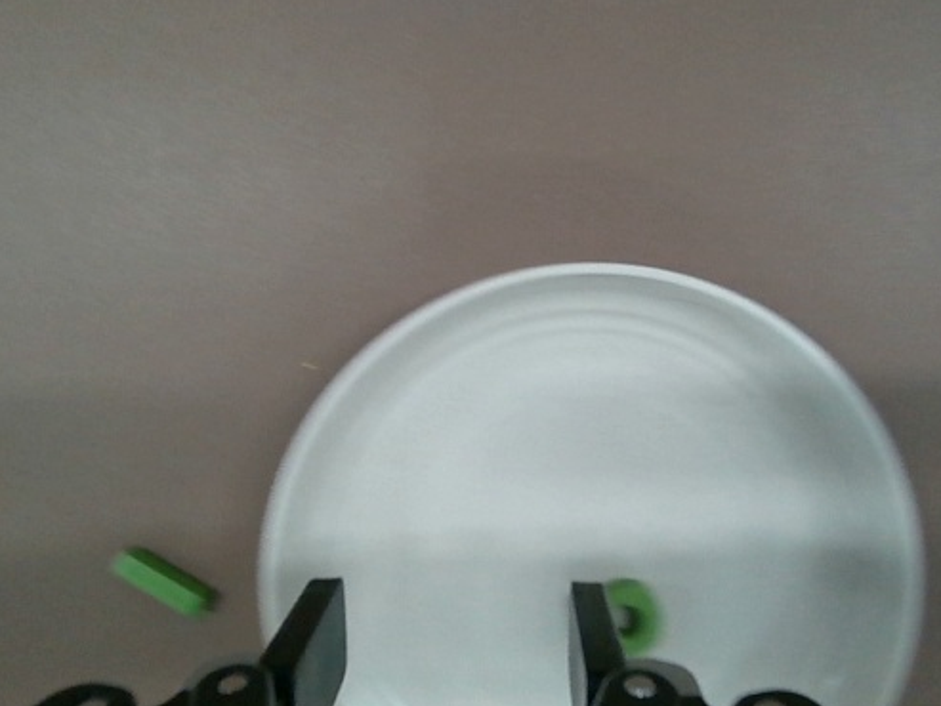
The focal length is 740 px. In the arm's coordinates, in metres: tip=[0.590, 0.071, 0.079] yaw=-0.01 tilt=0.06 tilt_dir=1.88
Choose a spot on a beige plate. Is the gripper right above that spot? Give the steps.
Beige plate: at (714, 390)
Going straight down, the gripper lands at: (478, 523)
Error right in the image ~ 0.076 m
Error up in the image ~ 0.044 m
Image right, in the arm's axes = (cos(yaw), sin(yaw)) = (cos(-0.01), sin(-0.01)) = (1.000, -0.010)
Image up, in the arm's axes = (-sin(yaw), cos(yaw)) = (0.010, 1.000)
Move = error right * image right + error up * image up = 0.076 * (1.000, -0.010) + 0.044 * (0.010, 1.000) = (0.076, 0.043) m
New position = tip + move = (0.590, 0.071) + (0.076, 0.043) = (0.666, 0.114) m
Length of the move = sqrt(0.076**2 + 0.043**2) = 0.087 m
Lined up (within 0.02 m)? 0.087 >= 0.02, so no
